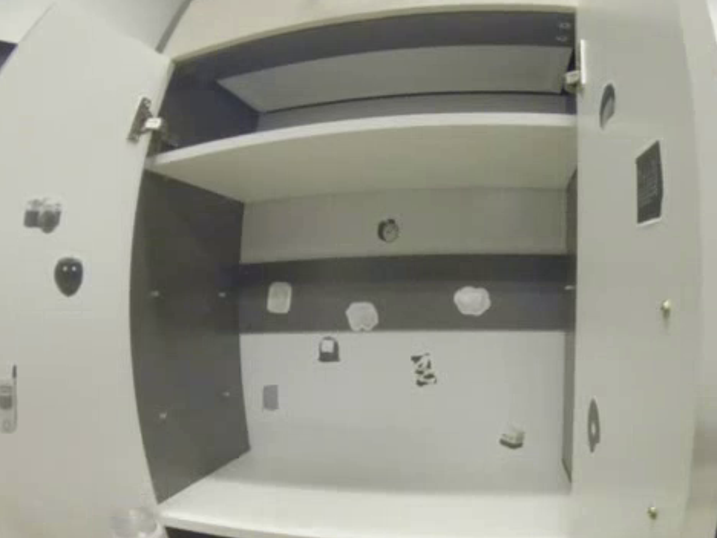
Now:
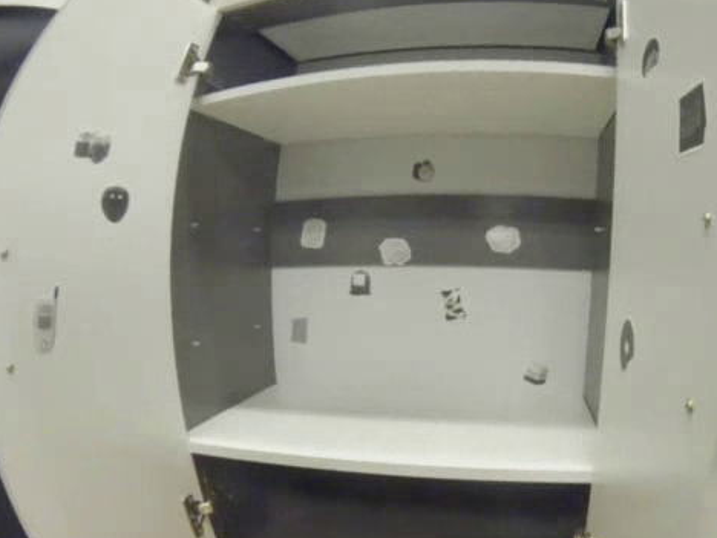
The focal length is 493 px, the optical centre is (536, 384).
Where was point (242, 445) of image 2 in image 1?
[216, 519]
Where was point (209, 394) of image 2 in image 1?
[181, 464]
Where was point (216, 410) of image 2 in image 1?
[189, 480]
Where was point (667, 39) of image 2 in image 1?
[622, 83]
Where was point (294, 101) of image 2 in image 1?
[252, 160]
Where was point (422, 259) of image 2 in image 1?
[390, 324]
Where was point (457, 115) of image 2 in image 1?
[418, 172]
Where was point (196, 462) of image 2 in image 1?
[171, 536]
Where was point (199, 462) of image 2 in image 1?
[174, 536]
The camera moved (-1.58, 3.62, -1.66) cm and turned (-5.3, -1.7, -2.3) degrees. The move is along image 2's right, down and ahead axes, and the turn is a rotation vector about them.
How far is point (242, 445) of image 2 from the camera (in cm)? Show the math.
Match in image 1: (216, 519)
Lens distortion: too large to triangulate
Depth ≈ 47.9 cm
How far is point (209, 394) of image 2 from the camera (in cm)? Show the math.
Match in image 1: (181, 464)
Lens distortion: too large to triangulate
Depth ≈ 51.8 cm
